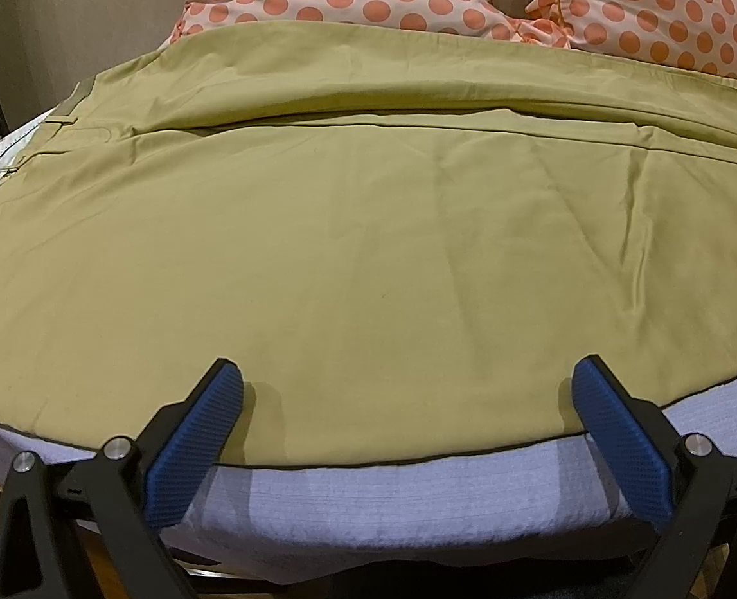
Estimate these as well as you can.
How far does the camera sit from the spot at pixel column 644, row 150? Give it in mm. Answer in JSON.

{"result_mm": 186}

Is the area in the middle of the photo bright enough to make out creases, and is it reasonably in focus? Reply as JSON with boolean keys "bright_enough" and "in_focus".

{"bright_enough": true, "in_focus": true}

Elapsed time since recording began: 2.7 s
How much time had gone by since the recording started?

The recording had been going for 2.7 seconds.

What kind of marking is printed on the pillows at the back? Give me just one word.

Dots

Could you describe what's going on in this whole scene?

A khaki-coloured garment that looks like a pair of pants is laid out across a bed with a pale lavender cover. White and orange patterned pillows sit behind it, and two dark gripper fingers with blue pads reach in from the bottom of the view.

